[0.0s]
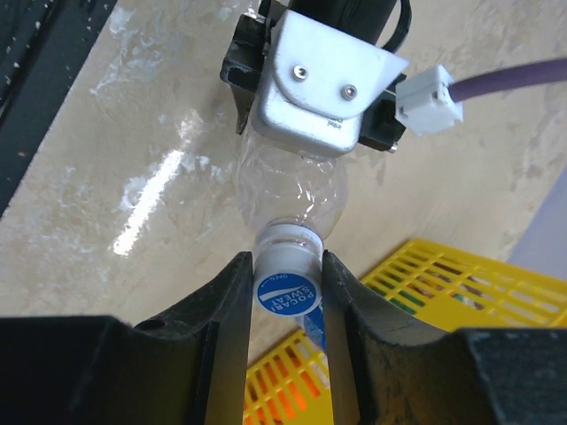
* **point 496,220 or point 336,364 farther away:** Point 496,220.
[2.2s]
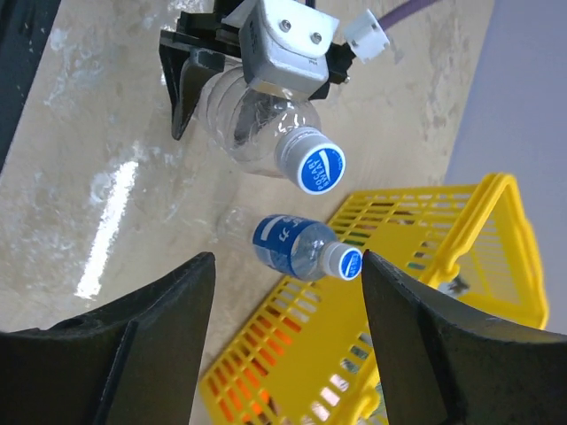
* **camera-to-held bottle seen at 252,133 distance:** 20 cm.
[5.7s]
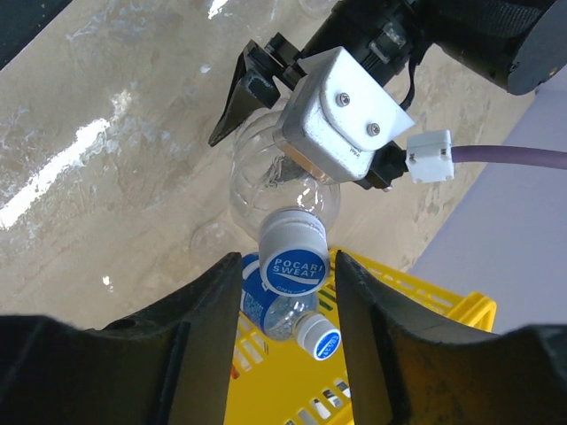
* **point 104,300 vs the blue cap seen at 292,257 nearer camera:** The blue cap seen at 292,257.
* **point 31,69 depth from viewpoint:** 27 cm.
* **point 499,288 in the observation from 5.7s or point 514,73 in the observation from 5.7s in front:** Point 514,73 in the observation from 5.7s.
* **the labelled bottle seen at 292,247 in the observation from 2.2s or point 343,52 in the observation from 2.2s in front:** Point 343,52 in the observation from 2.2s.
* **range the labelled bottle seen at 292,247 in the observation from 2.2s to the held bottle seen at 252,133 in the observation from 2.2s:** 15 cm.
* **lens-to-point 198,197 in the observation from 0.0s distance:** 35 cm.
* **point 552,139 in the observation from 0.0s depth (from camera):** 59 cm.
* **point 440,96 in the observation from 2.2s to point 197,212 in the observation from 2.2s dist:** 55 cm.
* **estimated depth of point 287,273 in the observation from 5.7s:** 15 cm.
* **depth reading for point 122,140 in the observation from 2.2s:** 37 cm.
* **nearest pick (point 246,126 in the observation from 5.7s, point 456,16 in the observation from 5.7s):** Point 456,16 in the observation from 5.7s.
